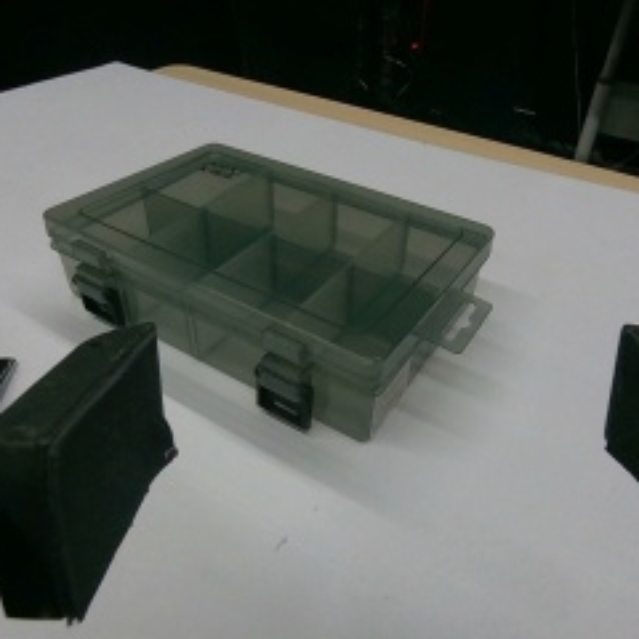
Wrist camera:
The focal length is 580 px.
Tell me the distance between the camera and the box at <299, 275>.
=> approx. 0.308 metres
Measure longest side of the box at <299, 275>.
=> approx. 0.212 metres
